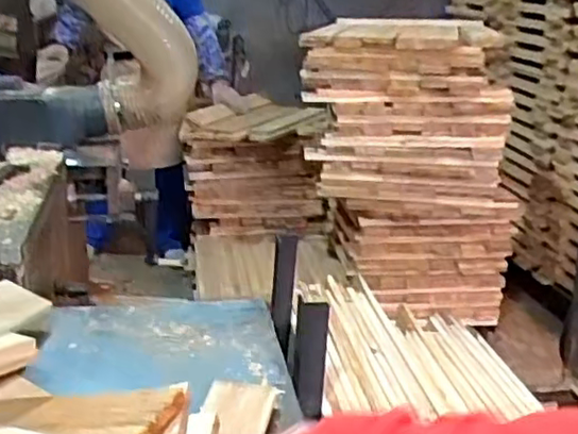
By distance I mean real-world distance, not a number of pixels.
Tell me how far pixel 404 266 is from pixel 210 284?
643 mm

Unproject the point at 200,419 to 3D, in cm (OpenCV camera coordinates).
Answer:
(-7.7, 17.5, 60.8)

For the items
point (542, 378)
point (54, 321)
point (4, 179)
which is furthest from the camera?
point (542, 378)

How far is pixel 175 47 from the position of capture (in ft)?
5.10

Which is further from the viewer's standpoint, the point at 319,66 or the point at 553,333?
the point at 553,333

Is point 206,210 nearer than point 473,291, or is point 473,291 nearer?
point 473,291

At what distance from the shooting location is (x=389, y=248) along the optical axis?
2.26 m

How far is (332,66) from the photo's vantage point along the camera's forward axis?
2.02m

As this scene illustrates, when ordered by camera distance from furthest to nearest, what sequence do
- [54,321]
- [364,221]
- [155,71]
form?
[364,221], [155,71], [54,321]

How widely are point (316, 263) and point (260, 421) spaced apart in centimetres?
170.5

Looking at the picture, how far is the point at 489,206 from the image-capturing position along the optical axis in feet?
7.01

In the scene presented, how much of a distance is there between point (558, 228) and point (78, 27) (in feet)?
6.55

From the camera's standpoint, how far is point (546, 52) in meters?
2.65

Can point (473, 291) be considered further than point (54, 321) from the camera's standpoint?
Yes

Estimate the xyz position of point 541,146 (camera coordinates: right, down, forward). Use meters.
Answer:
(0.932, -0.261, 2.661)

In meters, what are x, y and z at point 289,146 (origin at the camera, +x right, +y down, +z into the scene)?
(0.002, -0.263, 2.634)

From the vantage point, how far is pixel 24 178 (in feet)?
4.55

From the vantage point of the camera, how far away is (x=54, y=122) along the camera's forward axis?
157.0 centimetres

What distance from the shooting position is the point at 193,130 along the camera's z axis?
2.61 m

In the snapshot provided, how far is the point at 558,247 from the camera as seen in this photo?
265.9 cm

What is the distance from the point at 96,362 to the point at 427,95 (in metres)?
1.28

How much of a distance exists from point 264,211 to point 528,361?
110.9 cm

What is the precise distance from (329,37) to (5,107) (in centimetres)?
91.7
